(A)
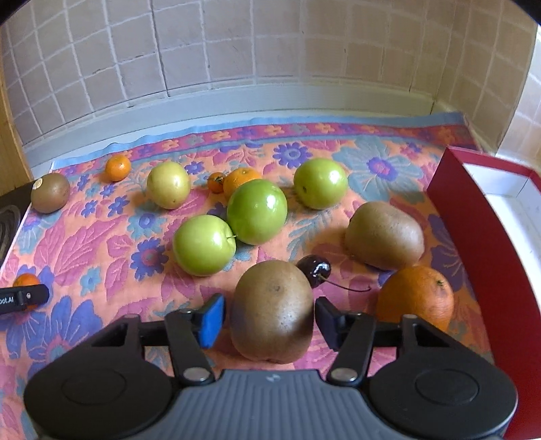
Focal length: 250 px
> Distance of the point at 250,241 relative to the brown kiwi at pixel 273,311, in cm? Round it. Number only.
8
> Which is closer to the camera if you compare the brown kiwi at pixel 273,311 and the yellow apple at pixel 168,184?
brown kiwi
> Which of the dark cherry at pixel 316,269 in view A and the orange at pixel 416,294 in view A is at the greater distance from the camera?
dark cherry
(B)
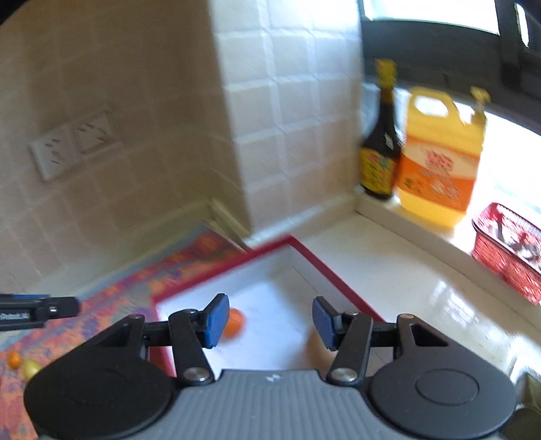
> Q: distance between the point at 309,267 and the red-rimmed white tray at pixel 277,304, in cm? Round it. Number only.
7
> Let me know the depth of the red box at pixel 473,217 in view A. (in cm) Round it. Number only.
18
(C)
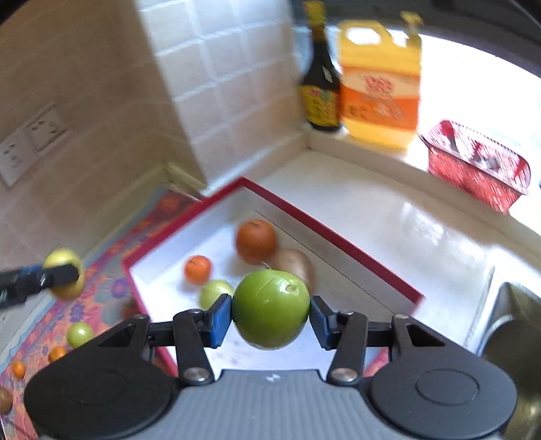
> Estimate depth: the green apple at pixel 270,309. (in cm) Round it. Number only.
12
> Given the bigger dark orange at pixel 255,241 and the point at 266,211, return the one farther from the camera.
point at 266,211
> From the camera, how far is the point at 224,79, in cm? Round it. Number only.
33
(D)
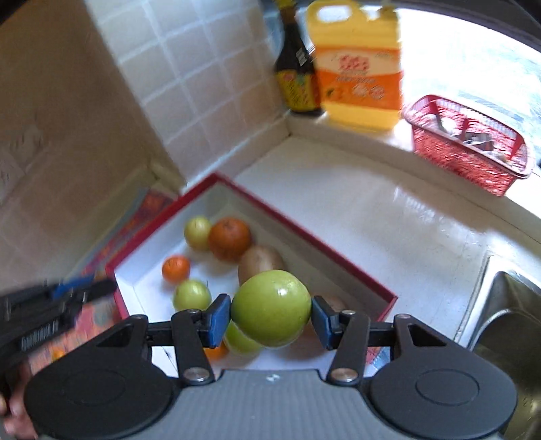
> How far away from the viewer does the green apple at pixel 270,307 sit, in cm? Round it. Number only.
12
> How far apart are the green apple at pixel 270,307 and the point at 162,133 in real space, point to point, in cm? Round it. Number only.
33
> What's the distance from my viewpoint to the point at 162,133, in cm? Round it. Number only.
33
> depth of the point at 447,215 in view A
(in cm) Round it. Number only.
23
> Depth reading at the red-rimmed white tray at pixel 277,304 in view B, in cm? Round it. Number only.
36
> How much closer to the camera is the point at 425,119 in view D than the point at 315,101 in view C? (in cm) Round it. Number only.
13
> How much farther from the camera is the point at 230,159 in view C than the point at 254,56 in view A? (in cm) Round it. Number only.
10
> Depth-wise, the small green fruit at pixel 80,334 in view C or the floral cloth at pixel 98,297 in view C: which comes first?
small green fruit
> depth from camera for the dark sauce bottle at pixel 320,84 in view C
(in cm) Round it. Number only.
39
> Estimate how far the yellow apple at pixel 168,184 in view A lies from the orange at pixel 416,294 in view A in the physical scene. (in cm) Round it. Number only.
22
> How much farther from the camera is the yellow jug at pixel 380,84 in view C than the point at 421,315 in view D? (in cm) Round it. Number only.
8
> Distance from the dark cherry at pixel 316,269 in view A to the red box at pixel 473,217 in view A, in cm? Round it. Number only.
17
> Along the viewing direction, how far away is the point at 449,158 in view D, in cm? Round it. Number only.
27
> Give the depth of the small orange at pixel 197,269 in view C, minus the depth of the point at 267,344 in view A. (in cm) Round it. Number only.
19
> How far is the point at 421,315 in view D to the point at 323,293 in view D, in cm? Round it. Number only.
12
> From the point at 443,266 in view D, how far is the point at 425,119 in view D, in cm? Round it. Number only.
21
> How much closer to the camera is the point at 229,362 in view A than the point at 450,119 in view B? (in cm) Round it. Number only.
12
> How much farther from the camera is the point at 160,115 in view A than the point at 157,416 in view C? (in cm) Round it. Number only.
32
